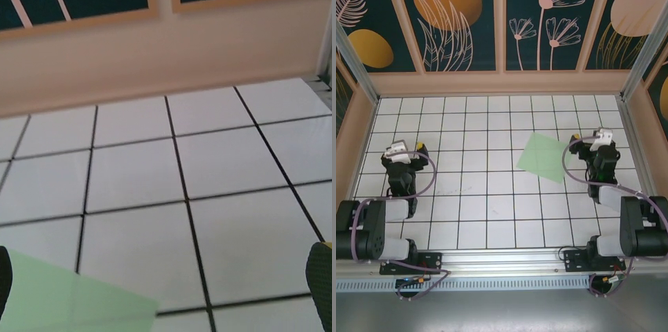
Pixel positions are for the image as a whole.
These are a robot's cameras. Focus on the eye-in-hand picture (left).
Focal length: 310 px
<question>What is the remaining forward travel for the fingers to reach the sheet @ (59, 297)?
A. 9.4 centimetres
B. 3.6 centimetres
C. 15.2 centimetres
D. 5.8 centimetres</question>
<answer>A</answer>
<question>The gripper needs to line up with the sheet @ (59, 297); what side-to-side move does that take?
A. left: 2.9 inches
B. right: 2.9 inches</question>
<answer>A</answer>
